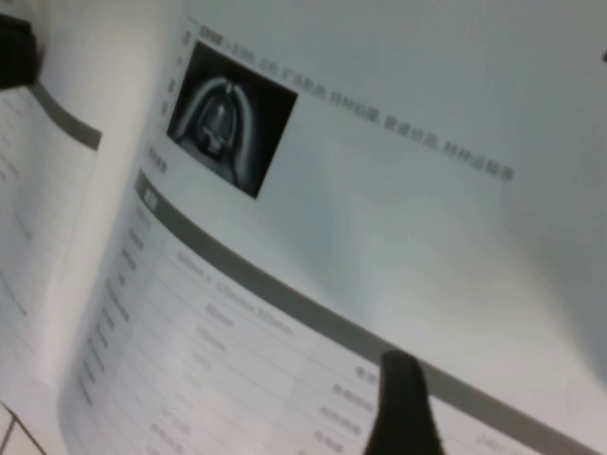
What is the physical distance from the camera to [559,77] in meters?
0.131

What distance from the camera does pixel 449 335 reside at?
0.152 meters

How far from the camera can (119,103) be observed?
217mm

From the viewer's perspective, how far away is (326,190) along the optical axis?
16.0cm

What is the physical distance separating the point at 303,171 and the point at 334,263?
28 mm

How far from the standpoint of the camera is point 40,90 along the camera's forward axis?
0.784 feet

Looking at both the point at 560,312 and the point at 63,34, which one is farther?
the point at 63,34

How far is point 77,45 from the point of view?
8.79 inches

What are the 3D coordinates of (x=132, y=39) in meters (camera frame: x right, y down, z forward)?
(-0.061, -0.073, 0.210)

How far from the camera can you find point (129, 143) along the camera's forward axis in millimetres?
215

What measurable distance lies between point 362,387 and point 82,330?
12.8 cm

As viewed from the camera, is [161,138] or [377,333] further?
[161,138]

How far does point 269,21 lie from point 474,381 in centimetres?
11.6

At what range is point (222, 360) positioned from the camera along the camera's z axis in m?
0.184

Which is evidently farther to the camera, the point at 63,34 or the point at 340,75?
the point at 63,34

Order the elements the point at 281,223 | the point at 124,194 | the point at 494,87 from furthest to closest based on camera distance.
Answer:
1. the point at 124,194
2. the point at 281,223
3. the point at 494,87

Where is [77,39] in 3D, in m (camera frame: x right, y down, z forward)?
(-0.086, -0.077, 0.223)

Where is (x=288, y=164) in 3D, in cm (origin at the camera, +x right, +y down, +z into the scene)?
(-0.4, -2.2, 16.5)

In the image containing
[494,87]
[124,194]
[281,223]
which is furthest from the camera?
[124,194]

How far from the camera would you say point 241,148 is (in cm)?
17.5

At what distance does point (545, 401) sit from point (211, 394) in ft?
0.329

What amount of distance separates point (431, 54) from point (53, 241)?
0.582 feet

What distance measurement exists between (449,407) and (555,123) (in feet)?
0.254
